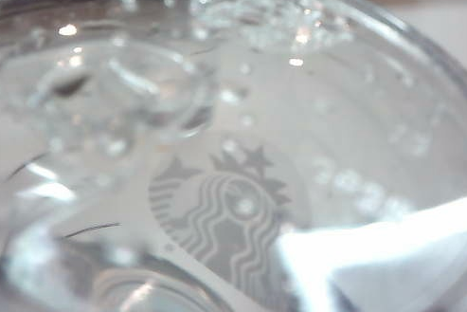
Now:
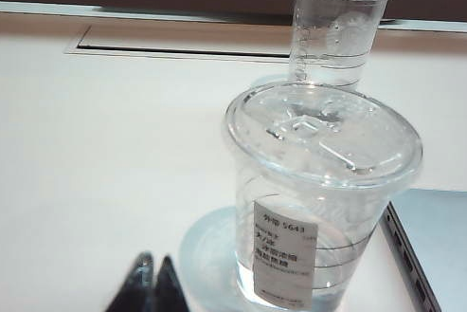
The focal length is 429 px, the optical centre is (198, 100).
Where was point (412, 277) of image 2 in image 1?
out of view
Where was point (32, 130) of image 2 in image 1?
out of view
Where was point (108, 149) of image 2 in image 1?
out of view
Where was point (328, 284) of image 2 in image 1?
out of view
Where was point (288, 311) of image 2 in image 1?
out of view
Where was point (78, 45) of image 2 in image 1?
out of view
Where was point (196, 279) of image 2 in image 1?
out of view
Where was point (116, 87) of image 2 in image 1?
out of view
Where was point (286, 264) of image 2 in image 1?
out of view
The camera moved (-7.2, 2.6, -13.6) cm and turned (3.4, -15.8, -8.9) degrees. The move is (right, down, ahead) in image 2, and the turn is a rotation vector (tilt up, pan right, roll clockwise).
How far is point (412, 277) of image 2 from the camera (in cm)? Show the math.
Same point in image 1: out of view, so can't triangulate
Estimated depth ≈ 28.2 cm
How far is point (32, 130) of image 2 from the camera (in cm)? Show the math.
Same point in image 1: out of view, so can't triangulate
Estimated depth ≈ 42.6 cm
